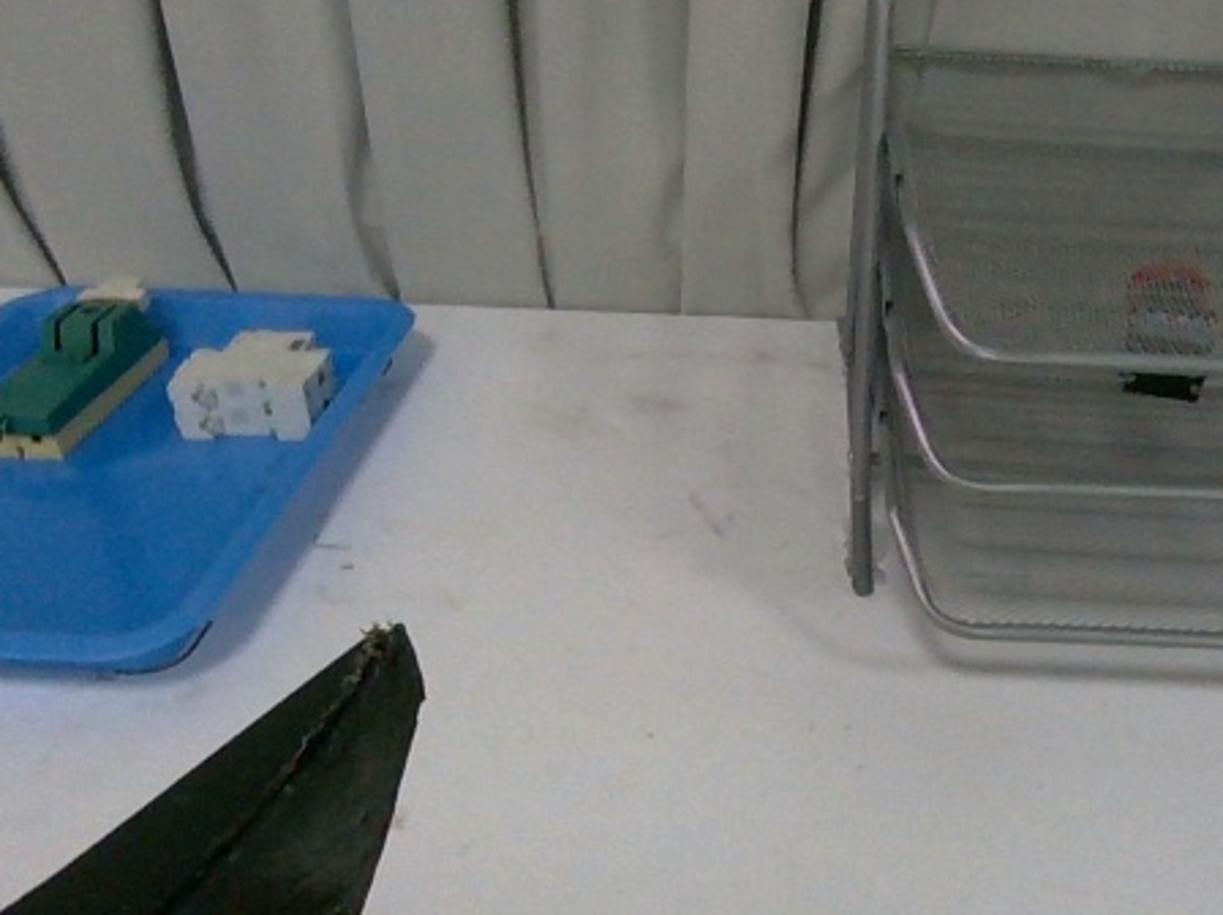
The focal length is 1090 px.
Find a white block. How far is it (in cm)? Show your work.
Pixel: (249, 390)
Opposite edges: (167, 386), (333, 386)
Size in the image = 333 - 167 = 166 px
Actual size ~ 8.6 cm
Depth = focal length * actual size / size in the image = 1090 * 8.6 / 166 = 56.5 cm
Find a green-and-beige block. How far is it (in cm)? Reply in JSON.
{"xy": [64, 379], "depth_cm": 59.1}
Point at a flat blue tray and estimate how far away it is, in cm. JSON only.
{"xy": [121, 535], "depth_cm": 52.5}
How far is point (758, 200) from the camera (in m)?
0.683
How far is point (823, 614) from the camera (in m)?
0.488
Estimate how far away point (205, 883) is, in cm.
6.8
